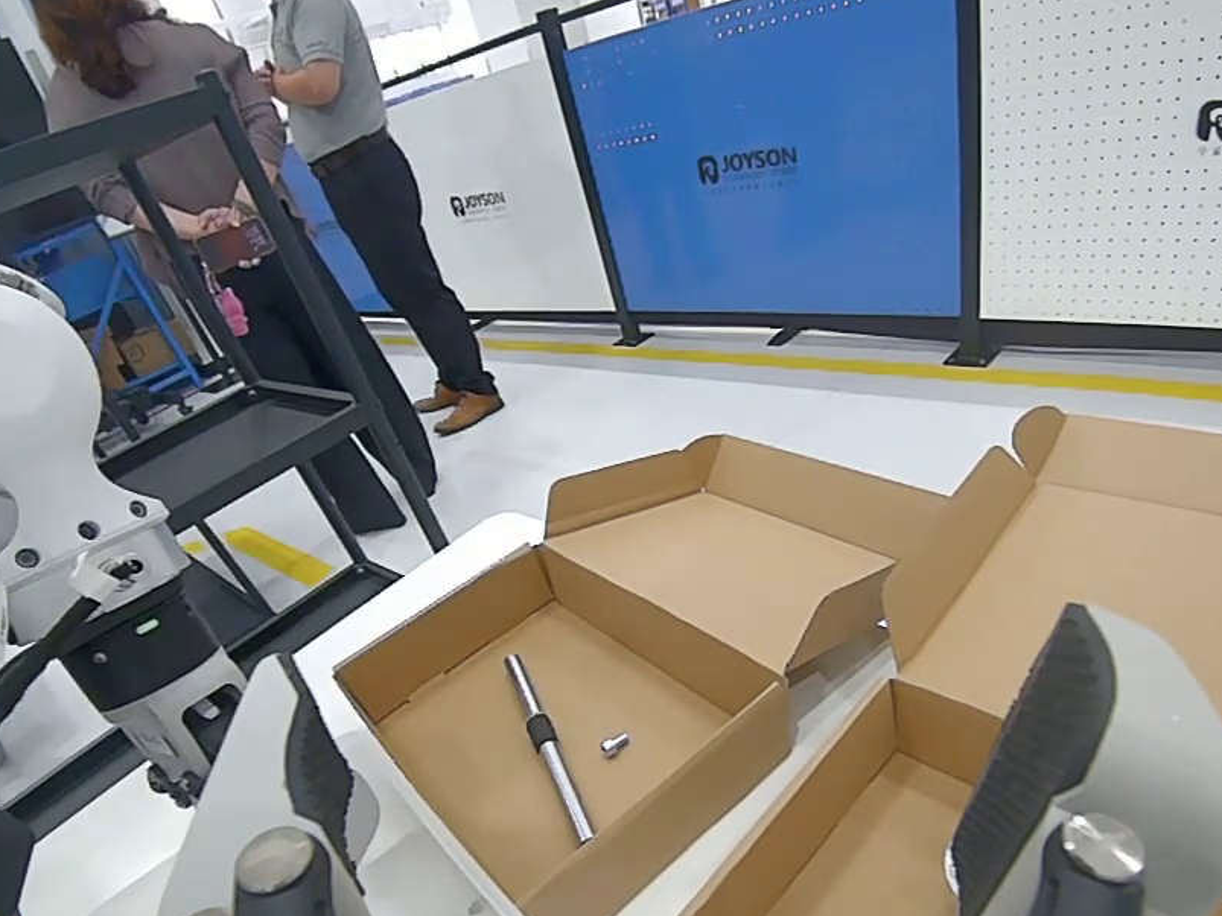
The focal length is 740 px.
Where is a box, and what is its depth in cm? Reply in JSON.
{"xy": [609, 662], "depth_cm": 60.3}
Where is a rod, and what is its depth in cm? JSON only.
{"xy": [542, 734], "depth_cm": 54.3}
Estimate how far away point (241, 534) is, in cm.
199.7
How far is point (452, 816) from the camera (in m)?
0.521
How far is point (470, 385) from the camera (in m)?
2.475
